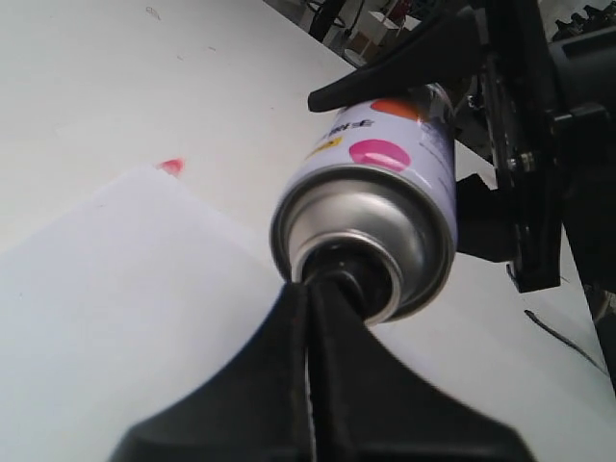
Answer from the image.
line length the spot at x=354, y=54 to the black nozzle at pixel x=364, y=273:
3.62 m.
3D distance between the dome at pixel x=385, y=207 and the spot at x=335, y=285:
0.03 m.
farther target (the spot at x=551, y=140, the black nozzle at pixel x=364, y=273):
The spot at x=551, y=140.
